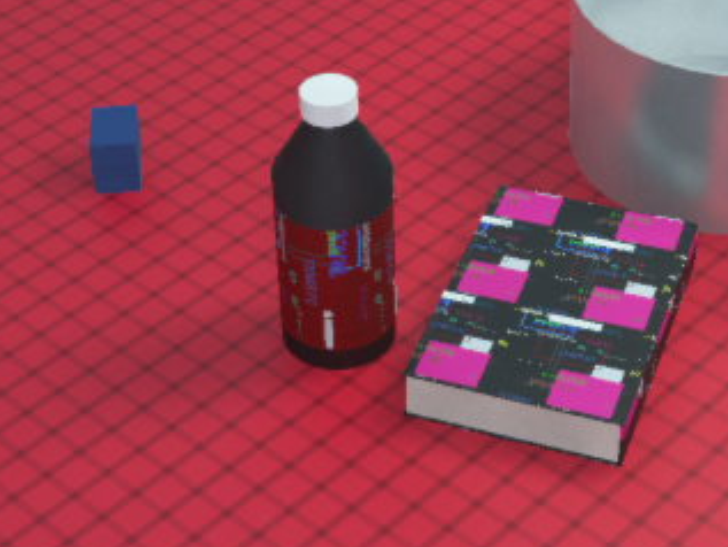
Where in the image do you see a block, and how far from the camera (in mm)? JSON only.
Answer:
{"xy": [115, 150], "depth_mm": 1160}

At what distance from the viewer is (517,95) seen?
4.108ft

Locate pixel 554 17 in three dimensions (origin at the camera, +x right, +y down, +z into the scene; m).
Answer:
(0.134, -0.180, 1.326)

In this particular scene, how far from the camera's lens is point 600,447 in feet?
3.234

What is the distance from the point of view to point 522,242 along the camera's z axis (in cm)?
108.4

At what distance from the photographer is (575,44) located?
1.144m

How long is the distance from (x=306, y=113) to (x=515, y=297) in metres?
0.169

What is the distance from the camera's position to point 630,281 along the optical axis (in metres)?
1.055

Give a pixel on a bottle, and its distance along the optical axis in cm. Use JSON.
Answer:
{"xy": [334, 233], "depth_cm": 98.7}

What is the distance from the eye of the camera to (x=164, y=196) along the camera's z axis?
1177 millimetres

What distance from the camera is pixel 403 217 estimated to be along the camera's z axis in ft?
3.787

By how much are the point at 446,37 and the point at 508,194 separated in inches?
8.83

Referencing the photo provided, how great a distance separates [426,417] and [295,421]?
70 mm

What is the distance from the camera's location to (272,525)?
961 millimetres

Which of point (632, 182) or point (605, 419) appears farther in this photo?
point (632, 182)

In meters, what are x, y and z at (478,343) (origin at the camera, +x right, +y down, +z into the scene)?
(0.062, 0.038, 1.018)

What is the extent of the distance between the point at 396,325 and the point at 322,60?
0.288 meters
